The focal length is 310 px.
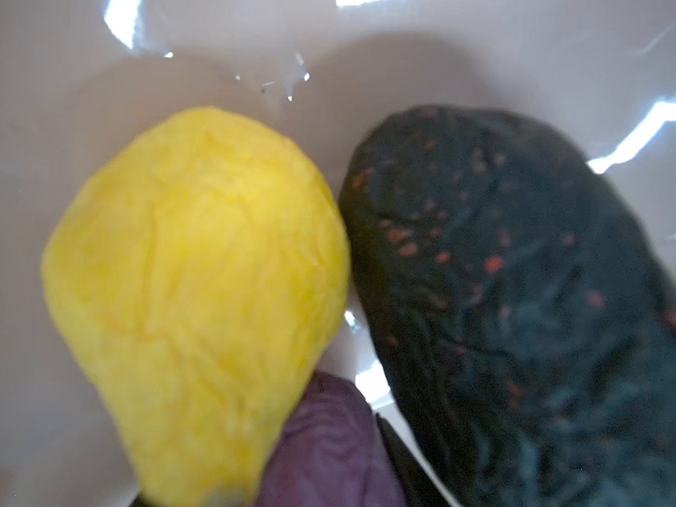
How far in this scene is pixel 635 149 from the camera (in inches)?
3.89

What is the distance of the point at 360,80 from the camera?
0.074m

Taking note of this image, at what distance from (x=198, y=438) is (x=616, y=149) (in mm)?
126

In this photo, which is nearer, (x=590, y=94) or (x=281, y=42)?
(x=281, y=42)

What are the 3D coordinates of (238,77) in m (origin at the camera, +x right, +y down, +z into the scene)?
(-0.023, -0.037, 0.068)

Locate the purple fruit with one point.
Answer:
[329, 451]

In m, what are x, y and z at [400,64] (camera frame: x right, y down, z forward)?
(0.014, -0.041, 0.075)

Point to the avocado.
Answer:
(525, 305)

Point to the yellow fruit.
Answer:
(200, 276)

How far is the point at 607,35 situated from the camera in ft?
0.282

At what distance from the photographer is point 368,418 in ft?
0.263

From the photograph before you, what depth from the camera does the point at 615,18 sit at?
0.085 meters

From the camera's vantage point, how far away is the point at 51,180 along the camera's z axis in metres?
0.062

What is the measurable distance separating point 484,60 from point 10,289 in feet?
0.415

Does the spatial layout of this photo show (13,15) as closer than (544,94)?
Yes

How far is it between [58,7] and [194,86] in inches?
1.11

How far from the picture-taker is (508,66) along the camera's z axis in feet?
0.268

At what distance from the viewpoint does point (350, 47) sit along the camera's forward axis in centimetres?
7.2

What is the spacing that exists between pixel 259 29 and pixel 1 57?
53 mm
